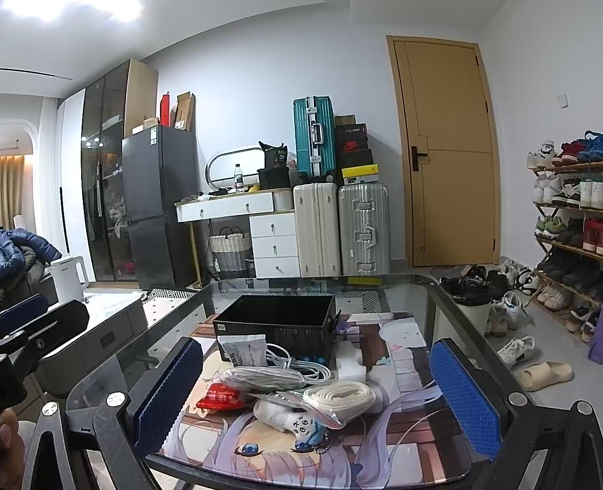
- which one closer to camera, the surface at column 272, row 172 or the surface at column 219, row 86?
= surface at column 272, row 172
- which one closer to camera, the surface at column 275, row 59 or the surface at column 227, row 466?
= surface at column 227, row 466
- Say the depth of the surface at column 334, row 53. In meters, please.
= 2.12
